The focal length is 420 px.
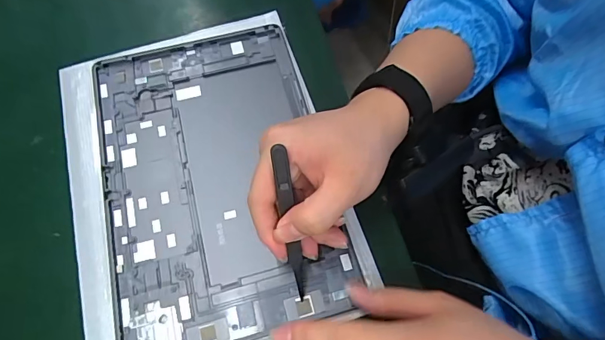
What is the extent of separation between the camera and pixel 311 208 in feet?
0.81

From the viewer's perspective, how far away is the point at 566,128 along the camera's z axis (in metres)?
0.25

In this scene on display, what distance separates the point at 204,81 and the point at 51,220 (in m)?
0.16

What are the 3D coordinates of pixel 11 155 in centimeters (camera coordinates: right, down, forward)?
(-24.0, -1.2, 35.2)

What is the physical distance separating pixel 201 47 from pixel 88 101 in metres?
0.11

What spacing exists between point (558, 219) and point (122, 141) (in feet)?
1.12

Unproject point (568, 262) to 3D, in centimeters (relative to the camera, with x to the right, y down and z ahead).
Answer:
(19.1, 6.6, 29.5)

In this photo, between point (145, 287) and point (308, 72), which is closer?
point (145, 287)

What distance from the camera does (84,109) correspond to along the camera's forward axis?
0.36 m

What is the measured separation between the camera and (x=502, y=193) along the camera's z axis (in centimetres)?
35.7

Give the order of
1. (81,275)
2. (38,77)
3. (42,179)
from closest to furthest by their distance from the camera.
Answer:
(81,275)
(42,179)
(38,77)

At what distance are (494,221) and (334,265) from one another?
0.452 feet

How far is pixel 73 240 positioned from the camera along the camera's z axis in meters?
0.32

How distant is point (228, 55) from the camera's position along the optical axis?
1.244 ft

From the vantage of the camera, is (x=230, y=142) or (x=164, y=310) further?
(x=230, y=142)

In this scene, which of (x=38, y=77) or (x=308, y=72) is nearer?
(x=38, y=77)

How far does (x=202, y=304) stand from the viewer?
0.29 m

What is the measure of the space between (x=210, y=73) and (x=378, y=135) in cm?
17.5

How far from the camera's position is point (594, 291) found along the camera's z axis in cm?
28.1

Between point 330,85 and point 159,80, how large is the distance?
964mm

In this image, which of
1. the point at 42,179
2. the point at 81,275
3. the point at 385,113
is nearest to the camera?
the point at 385,113

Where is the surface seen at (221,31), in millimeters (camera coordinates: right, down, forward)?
(-74, -125, 381)

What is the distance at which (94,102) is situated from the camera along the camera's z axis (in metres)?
0.36
